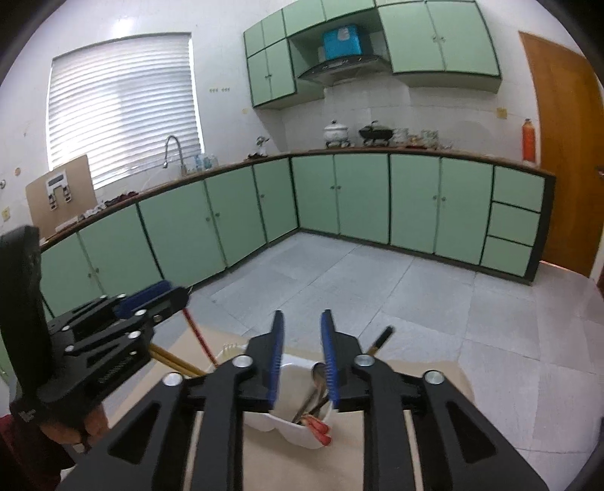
<question>Could you estimate how far the faucet at <183, 169> is from the camera in feet?</question>
<answer>5.3</answer>
<question>What's the 3D distance the metal spoon at <319, 374> to the dark-handled chopstick at <379, 340> in feet?</question>
<answer>0.3</answer>
<question>Check the photo: how much farther is pixel <245, 133> than the metal spoon at <319, 374> in feet?</question>
<answer>6.2</answer>
<question>Could you estimate how far the dark-handled chopstick at <379, 340> is from the camera in feet?</question>
<answer>0.5</answer>
<question>What is the distance between the camera and pixel <175, 245> in feet?</question>
<answer>4.5</answer>
<question>checking depth order, pixel <406, 357> or pixel <413, 286> nearer the camera?</question>
<answer>pixel <406, 357></answer>
<question>Would you say pixel <261, 304> is behind pixel <314, 152>, depth-wise, from the camera's view?</question>
<answer>no</answer>
